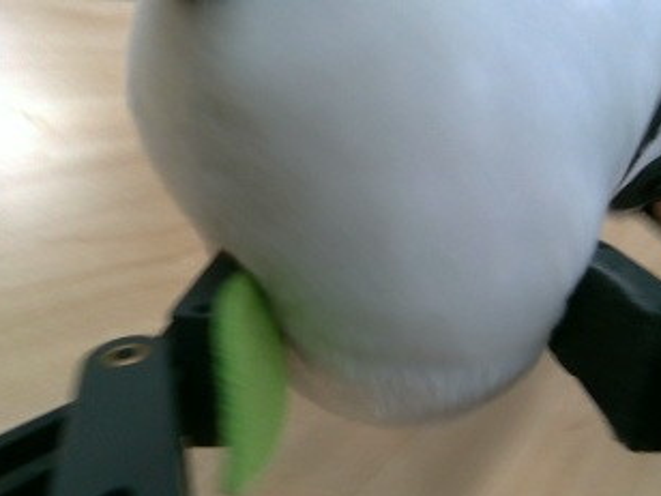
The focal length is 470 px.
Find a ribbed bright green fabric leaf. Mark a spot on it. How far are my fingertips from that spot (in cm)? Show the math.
Where the fingertips would meet: at (404, 288), depth ≈ 11.4 cm
Ribbed bright green fabric leaf: at (245, 376), depth ≈ 7.4 cm
Forward = object depth - fingertip depth = 7.4 - 11.4 = -4.0 cm
Right of the fingertips ≈ -2.9 cm
Down from the fingertips ≈ 1.2 cm
Total distance = √(forward² + right² + down²) = √((-4.0)² + (-2.9)² + 1.2²) = 5.1 cm
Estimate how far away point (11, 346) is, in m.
0.172
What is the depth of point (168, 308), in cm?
20.8
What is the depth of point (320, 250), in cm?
7.5
